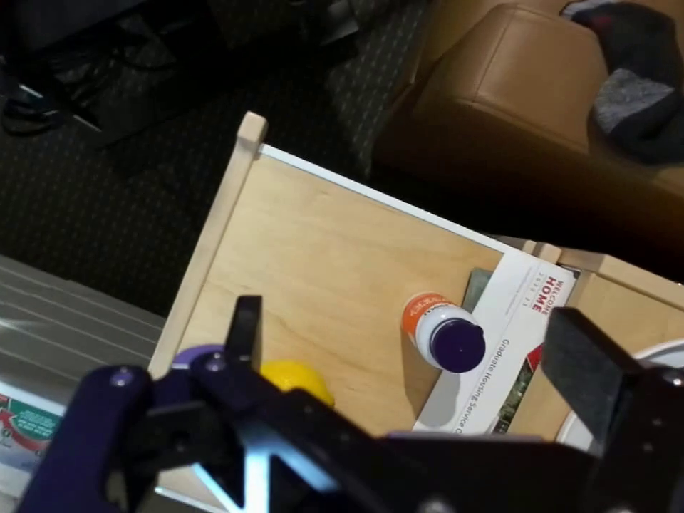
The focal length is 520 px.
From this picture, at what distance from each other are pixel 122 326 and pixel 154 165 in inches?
15.15

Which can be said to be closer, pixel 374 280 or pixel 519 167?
pixel 374 280

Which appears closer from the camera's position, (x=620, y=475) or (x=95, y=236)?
(x=620, y=475)

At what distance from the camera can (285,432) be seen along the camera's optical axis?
86 mm

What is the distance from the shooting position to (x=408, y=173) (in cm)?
111.7

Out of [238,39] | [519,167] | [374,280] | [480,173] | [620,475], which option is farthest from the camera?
[238,39]

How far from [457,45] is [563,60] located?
103mm

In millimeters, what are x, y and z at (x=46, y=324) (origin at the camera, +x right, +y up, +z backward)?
(-455, -105, -783)

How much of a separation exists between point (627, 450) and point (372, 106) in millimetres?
1126

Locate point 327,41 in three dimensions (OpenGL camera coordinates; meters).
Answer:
(-0.031, 0.446, -1.087)

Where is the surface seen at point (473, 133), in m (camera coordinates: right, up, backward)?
(0.137, 0.129, -0.558)

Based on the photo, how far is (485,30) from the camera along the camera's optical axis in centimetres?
49.7

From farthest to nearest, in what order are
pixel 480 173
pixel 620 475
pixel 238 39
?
pixel 238 39, pixel 480 173, pixel 620 475

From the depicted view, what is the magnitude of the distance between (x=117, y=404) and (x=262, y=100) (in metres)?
1.10

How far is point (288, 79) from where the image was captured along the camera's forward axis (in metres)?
1.13

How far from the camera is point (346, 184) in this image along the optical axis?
484 mm

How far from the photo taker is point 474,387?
19.97 inches

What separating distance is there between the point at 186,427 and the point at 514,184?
690 mm

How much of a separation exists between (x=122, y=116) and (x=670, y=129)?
978mm

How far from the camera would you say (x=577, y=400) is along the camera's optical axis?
146 millimetres

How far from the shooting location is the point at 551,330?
163 mm

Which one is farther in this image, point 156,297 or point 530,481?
point 156,297

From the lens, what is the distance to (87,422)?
0.09 meters
